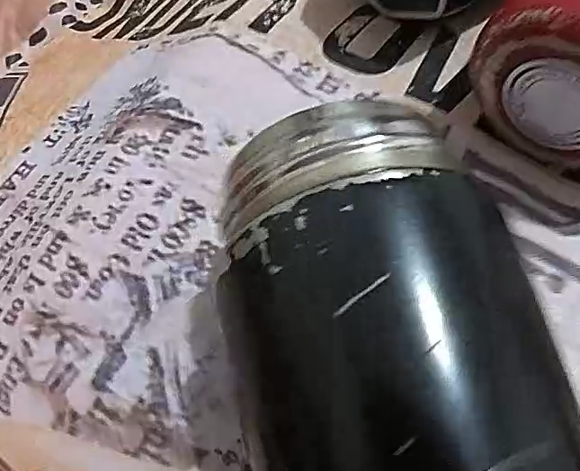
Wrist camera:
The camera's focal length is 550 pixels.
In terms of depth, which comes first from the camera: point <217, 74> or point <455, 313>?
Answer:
point <455, 313>
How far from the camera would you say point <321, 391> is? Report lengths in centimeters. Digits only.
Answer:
8.3
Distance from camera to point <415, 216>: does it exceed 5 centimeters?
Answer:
Yep
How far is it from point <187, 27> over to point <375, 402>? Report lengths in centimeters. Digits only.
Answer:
18.1
